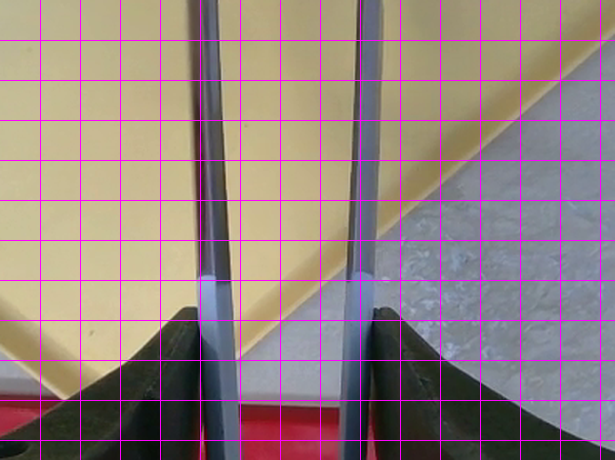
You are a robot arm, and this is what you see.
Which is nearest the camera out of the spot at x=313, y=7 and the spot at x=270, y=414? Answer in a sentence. In the depth comparison of the spot at x=313, y=7 and the spot at x=270, y=414, the closer one is the spot at x=313, y=7.
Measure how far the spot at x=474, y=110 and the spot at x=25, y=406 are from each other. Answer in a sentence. The distance from the spot at x=474, y=110 to the spot at x=25, y=406 is 19.3 cm.
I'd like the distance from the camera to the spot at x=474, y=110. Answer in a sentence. In camera coordinates, the spot at x=474, y=110 has a depth of 23.6 cm.
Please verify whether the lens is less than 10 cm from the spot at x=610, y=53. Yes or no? no
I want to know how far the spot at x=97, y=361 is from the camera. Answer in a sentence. Seen from the camera, the spot at x=97, y=361 lies at a depth of 24.8 cm.
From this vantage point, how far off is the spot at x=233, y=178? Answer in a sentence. In this image, the depth of the spot at x=233, y=178 is roughly 23.3 cm.
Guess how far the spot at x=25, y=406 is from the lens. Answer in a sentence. The camera is separated from the spot at x=25, y=406 by 24.4 cm.
